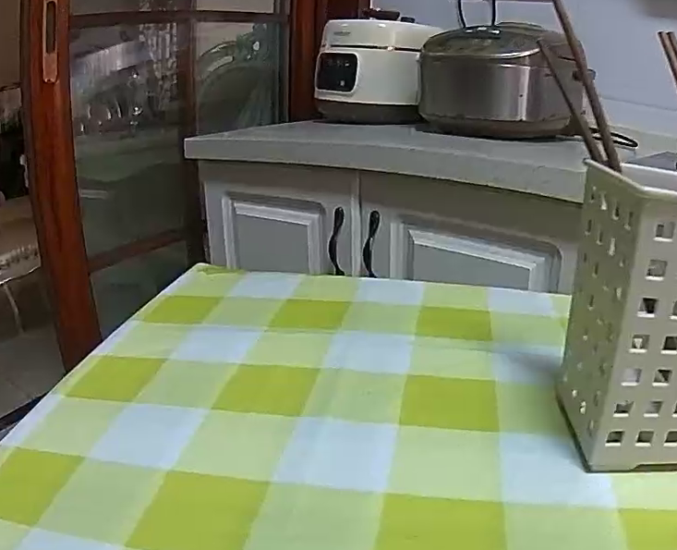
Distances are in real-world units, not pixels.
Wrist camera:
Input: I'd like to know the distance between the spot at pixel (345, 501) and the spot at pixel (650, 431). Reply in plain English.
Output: About 157 mm apart.
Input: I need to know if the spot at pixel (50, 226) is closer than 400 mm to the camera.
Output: No
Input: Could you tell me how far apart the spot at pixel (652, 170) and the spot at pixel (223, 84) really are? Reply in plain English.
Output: Straight line: 1232 mm.
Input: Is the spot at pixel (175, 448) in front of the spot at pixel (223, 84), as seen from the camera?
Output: Yes
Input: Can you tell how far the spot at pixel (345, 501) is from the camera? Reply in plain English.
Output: 252 mm, roughly.
